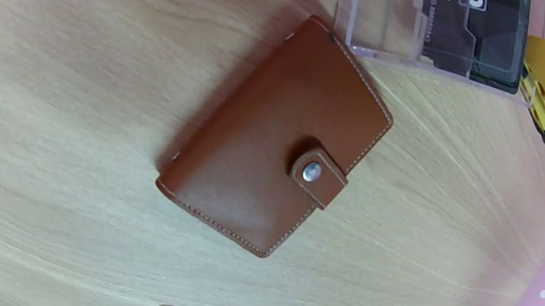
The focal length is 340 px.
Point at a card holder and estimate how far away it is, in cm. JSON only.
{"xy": [273, 149], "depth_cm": 15.1}
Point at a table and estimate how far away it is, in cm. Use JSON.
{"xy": [73, 70], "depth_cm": 12.0}
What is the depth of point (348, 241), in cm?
22.2
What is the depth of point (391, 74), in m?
0.186
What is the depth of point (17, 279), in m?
0.138
